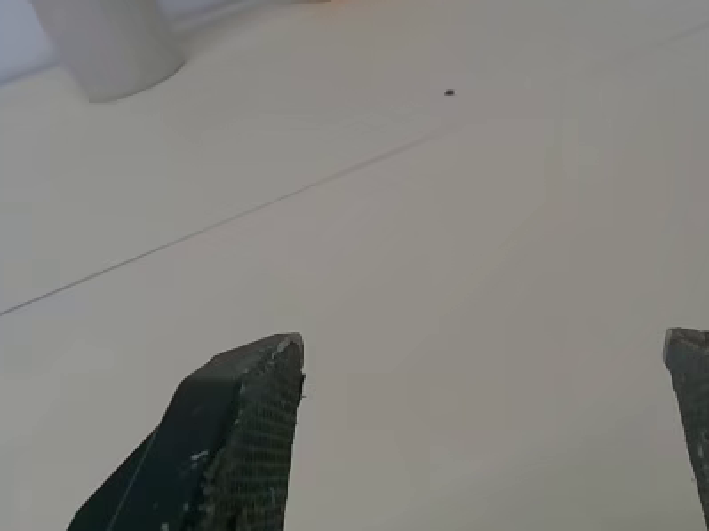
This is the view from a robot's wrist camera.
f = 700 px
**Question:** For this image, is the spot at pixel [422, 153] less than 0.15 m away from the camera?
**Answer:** No.

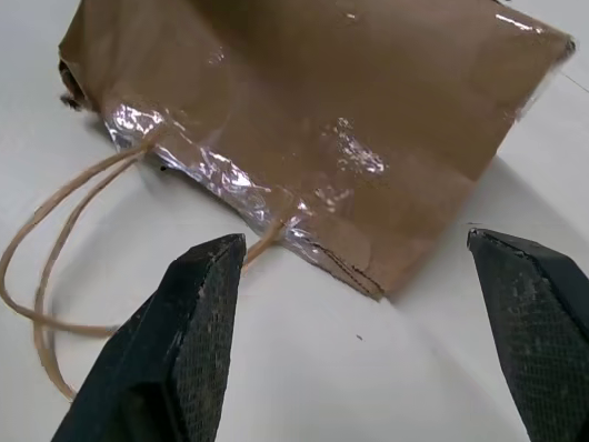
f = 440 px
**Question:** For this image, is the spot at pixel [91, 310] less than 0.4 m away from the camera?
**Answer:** Yes.

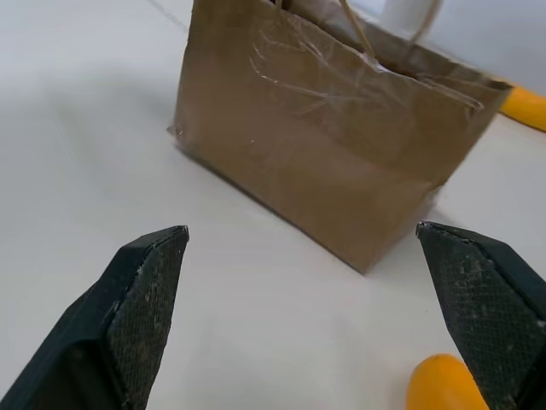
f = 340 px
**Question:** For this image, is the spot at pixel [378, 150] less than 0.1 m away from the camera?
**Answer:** No.

